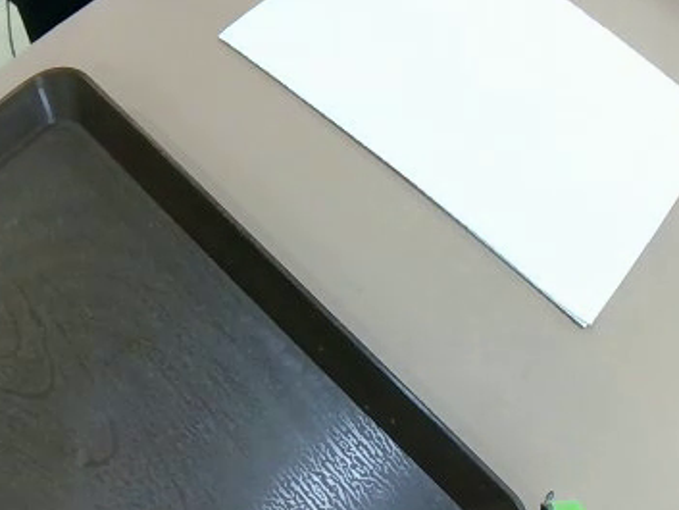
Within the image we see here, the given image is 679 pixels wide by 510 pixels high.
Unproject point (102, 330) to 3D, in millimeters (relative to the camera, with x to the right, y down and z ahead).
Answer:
(-127, 39, 359)

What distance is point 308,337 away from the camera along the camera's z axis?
0.364 metres

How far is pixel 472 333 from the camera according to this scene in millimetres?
382

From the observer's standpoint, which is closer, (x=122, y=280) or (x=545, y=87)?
(x=122, y=280)

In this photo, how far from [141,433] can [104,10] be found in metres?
0.290

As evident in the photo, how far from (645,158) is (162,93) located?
0.320m

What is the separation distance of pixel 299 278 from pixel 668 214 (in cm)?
24.7

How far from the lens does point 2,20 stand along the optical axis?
1.497m

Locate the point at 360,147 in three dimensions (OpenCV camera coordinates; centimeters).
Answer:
(1.3, -6.5, 41.9)

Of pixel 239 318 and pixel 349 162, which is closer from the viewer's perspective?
pixel 239 318

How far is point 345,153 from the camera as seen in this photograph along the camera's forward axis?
41.7 centimetres

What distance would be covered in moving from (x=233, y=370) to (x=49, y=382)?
100mm

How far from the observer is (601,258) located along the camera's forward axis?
40.8cm

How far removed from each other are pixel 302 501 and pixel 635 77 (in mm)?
371

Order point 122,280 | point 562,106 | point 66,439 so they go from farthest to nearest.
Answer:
1. point 562,106
2. point 122,280
3. point 66,439

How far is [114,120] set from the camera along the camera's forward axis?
1.287 ft

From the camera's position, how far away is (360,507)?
1.103 feet

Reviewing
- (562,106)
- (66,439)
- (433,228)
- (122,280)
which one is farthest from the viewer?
(562,106)

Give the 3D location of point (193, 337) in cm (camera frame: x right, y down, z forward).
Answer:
(-7.7, 4.3, 36.2)

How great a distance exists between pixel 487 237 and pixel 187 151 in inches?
7.29

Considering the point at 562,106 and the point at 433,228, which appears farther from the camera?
the point at 562,106

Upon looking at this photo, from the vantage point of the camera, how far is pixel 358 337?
375mm

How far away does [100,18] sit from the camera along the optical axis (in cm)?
44.3
